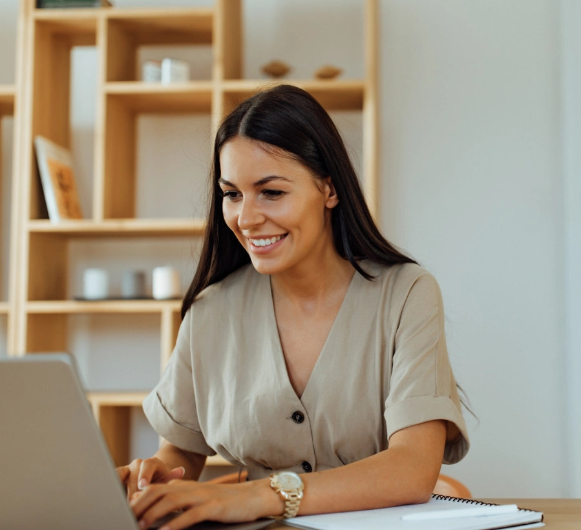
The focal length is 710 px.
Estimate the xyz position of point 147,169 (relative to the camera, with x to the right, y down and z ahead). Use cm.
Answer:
(-57, -38, 282)

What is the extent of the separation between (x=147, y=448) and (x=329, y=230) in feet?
5.20

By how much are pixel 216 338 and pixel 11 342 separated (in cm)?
126

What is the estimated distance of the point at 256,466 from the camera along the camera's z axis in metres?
1.42

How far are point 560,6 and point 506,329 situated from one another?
48.9 inches

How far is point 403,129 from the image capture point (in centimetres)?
277

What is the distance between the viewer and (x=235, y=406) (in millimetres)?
1377

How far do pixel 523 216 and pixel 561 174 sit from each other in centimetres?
21

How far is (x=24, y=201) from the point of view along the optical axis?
2.45 metres

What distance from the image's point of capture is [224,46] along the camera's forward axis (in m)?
2.48

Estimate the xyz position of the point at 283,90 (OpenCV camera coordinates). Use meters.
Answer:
(-0.01, -0.35, 1.42)

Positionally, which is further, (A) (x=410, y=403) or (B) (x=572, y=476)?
(B) (x=572, y=476)

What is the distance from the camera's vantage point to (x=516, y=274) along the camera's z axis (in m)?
2.71

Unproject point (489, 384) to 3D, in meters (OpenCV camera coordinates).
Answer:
(0.75, 0.45, 2.70)

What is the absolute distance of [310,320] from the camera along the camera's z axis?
145cm

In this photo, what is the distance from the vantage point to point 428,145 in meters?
2.76

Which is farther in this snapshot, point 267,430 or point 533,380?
point 533,380

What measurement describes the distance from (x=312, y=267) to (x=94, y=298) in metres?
1.27

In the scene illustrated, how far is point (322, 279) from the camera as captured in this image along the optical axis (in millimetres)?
1488

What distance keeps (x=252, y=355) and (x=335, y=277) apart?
24cm
